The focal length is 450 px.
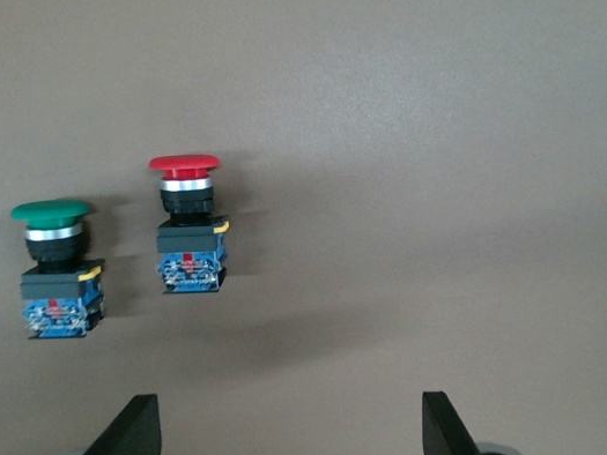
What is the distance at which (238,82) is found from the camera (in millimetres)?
268

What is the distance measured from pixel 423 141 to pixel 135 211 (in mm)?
183

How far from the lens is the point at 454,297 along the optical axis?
291mm

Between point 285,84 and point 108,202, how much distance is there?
0.130 meters

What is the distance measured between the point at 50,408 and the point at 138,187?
0.163 meters

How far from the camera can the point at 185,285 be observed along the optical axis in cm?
26.2

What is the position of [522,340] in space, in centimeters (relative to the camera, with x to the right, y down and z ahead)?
(14.9, 7.7, 29.6)

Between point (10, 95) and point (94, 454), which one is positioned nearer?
point (94, 454)

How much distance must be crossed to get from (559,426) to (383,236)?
0.191 meters

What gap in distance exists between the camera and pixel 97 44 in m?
0.264

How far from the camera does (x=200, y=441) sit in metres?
0.307

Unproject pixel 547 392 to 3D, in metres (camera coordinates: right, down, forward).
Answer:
(0.171, 0.116, 0.302)

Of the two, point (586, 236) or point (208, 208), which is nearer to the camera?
point (208, 208)

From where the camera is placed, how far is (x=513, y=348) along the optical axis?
0.297 meters

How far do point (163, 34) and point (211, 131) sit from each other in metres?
0.060

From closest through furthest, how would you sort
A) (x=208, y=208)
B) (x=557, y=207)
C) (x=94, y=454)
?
(x=94, y=454) < (x=208, y=208) < (x=557, y=207)

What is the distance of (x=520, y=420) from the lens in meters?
0.306

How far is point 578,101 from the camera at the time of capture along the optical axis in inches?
10.64

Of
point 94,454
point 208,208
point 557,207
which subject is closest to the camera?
point 94,454

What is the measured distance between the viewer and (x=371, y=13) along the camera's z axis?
26.1cm

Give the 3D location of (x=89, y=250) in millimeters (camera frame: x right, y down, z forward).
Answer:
(-134, 14, 285)

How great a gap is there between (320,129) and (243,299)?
4.66 inches

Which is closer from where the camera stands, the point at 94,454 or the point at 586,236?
the point at 94,454
